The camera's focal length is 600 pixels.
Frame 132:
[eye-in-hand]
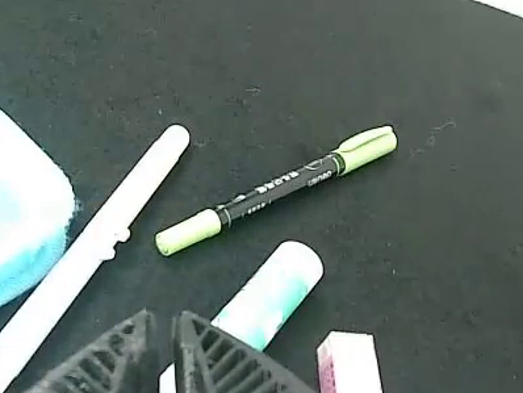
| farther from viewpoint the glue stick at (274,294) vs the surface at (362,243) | The surface at (362,243). |
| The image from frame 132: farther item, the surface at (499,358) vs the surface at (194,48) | The surface at (194,48). |
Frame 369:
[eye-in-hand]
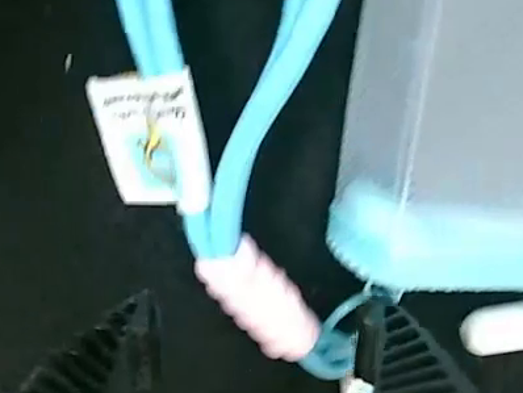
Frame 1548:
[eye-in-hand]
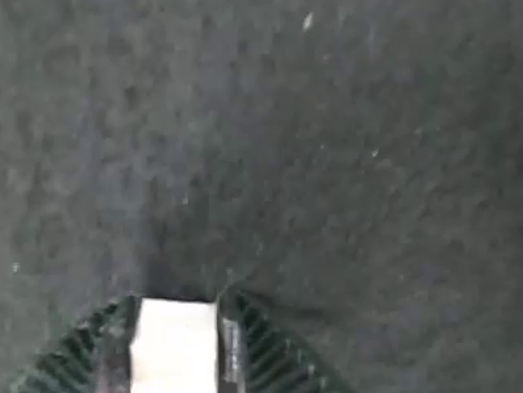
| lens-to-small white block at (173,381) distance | 115 mm. |
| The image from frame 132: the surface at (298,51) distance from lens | 317 mm. |
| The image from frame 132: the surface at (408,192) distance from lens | 281 mm. |
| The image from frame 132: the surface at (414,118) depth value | 312 mm. |
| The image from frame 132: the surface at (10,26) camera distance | 267 mm. |
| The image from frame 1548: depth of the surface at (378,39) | 97 mm. |
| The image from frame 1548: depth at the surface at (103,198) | 110 mm. |
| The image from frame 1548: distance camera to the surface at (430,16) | 96 mm. |
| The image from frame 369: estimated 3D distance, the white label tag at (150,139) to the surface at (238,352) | 67 mm. |
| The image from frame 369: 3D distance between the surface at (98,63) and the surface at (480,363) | 132 mm. |
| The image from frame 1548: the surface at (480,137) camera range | 105 mm. |
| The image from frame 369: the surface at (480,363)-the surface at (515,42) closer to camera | The surface at (515,42). |
